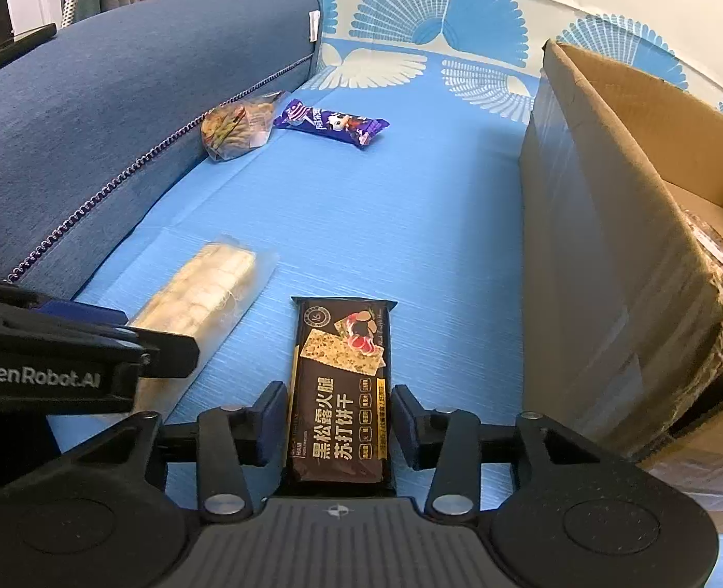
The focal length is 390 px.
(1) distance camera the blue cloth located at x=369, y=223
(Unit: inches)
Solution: 10.9 inches
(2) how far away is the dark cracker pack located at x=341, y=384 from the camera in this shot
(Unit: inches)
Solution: 5.8 inches
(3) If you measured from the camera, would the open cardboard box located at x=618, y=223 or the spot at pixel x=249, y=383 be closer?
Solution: The open cardboard box located at x=618, y=223
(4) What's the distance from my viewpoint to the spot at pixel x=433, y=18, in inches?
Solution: 18.9 inches
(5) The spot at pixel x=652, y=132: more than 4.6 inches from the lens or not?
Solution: Yes
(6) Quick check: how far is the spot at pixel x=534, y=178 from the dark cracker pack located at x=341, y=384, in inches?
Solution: 8.9 inches
